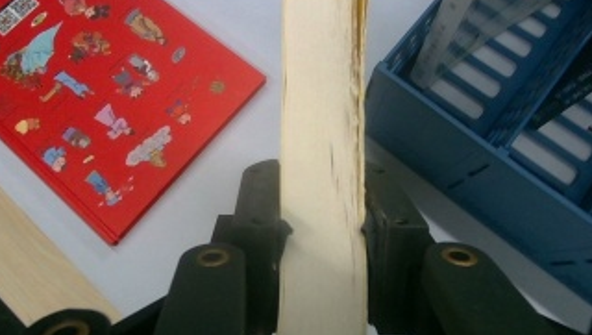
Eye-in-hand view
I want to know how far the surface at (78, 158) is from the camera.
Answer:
The range from the camera to the surface at (78, 158) is 12.0 inches.
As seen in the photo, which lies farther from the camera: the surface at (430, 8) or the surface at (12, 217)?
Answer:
Between the surface at (12, 217) and the surface at (430, 8), the one that lies farther from the camera is the surface at (12, 217).
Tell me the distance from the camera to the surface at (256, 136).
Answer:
The distance from the camera to the surface at (256, 136) comes out to 12.6 inches.
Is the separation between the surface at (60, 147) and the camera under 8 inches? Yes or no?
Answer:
no
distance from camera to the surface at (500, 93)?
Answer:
The range from the camera to the surface at (500, 93) is 12.9 inches.
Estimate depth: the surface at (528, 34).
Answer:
From the viewpoint of this photo, the surface at (528, 34) is 13.4 inches away.
